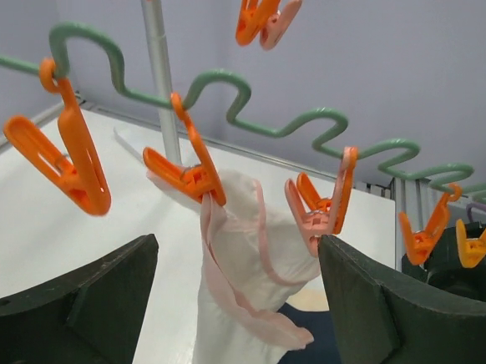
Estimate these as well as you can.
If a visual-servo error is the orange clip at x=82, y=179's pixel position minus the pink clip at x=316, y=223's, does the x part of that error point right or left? left
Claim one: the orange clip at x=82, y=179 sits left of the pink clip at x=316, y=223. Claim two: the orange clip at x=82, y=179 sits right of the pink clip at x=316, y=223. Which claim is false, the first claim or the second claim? the second claim
